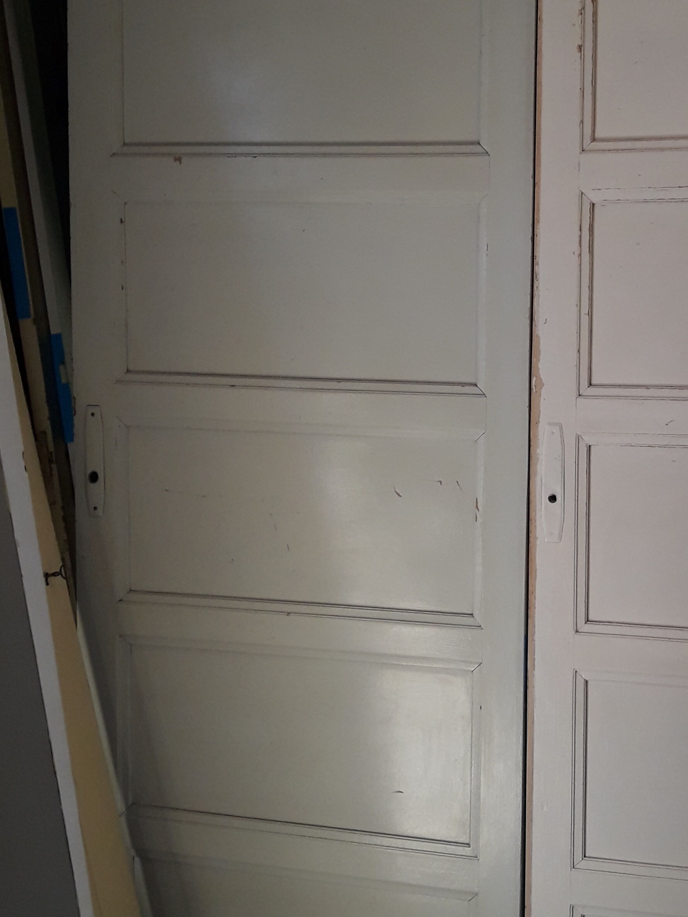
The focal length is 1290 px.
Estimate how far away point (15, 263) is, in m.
2.294
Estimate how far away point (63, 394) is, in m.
2.394
